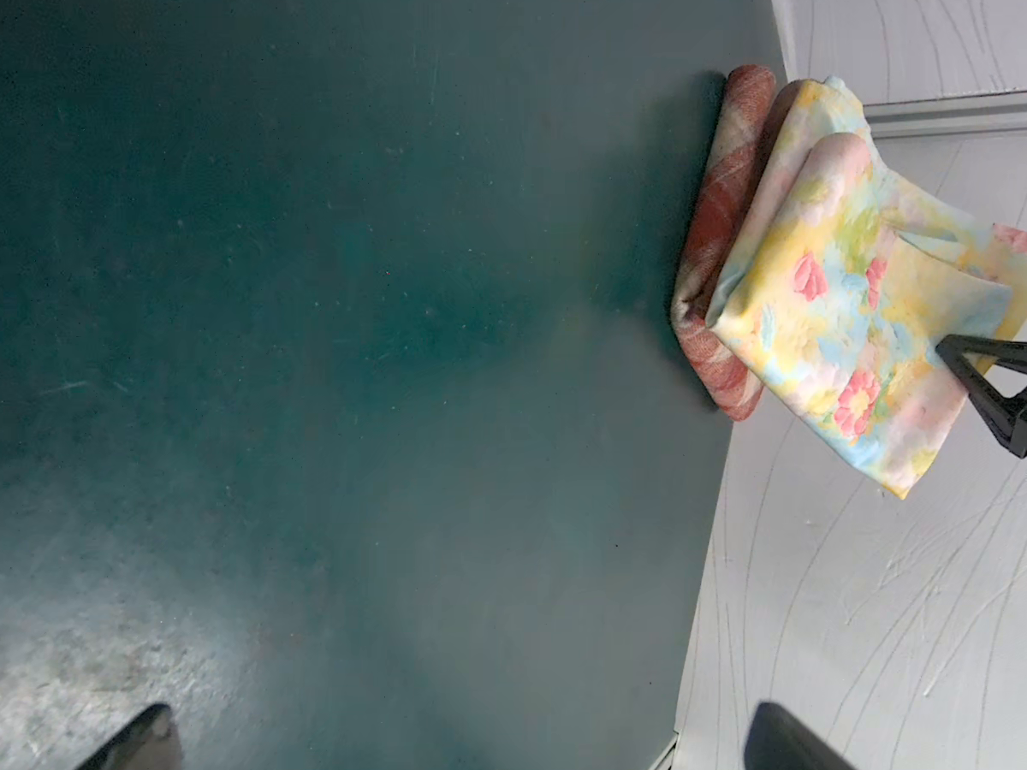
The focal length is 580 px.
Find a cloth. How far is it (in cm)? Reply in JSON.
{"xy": [859, 271], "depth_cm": 40.7}
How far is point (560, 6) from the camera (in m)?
0.242
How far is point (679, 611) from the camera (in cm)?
60.5
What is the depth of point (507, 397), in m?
0.265
